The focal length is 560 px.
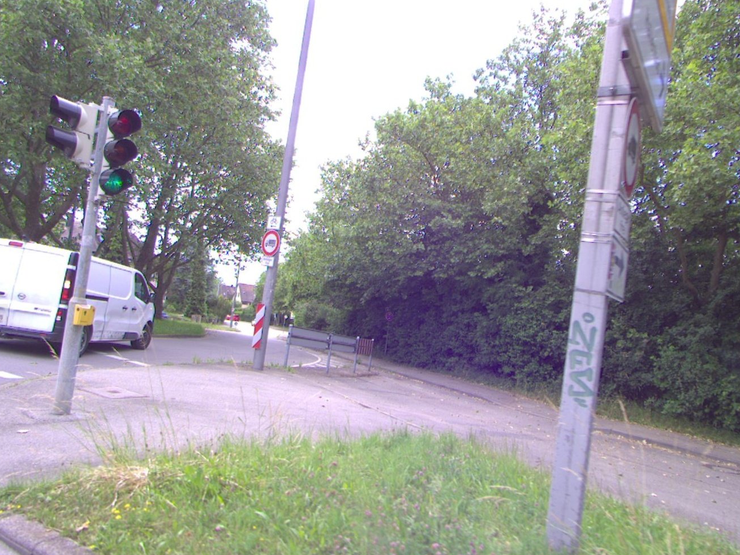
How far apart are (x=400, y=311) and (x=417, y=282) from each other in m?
2.62

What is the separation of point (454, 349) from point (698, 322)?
404 inches

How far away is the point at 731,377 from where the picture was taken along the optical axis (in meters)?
13.4

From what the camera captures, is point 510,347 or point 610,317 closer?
point 610,317

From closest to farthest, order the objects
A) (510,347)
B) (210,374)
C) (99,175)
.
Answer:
(99,175) < (210,374) < (510,347)

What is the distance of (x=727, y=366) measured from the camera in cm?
1383

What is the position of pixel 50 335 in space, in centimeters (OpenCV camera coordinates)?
(-552, 99, 1022)

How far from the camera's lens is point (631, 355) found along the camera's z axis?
15.6 meters

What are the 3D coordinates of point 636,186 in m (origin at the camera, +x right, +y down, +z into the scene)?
(1.70, -0.56, 3.45)

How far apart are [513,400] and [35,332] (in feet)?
42.1

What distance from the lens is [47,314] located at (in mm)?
10317

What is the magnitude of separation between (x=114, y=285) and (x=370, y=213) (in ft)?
59.4

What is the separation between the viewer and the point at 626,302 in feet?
11.6

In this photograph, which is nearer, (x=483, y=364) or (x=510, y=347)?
(x=510, y=347)

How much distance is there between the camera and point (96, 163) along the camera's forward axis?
19.5 ft

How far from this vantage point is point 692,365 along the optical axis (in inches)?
540

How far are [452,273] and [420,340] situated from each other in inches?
193

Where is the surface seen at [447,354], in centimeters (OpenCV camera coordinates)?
(342, 326, 2417)

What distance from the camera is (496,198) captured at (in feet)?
61.4

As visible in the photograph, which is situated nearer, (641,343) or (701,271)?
(641,343)

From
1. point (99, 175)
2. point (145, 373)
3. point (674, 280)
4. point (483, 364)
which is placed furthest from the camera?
point (483, 364)

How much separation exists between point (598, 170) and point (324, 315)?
40.2m

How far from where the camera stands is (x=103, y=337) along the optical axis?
40.2ft
